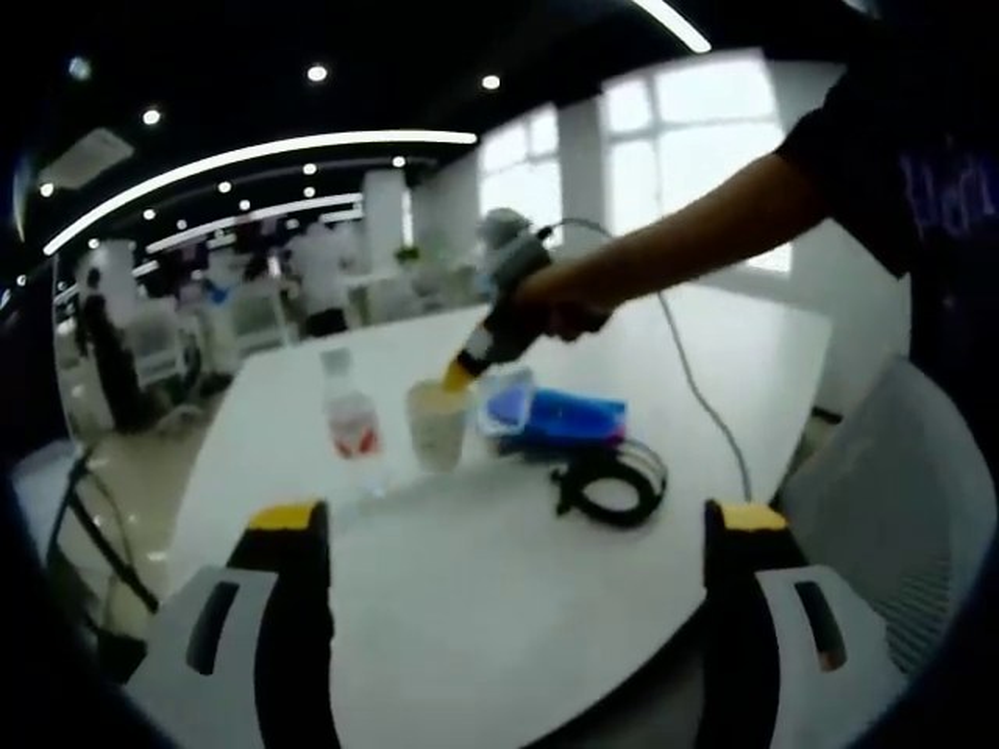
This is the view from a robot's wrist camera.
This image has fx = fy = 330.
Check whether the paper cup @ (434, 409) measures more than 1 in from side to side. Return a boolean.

true

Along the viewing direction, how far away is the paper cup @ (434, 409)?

I'd say 32.4 cm.

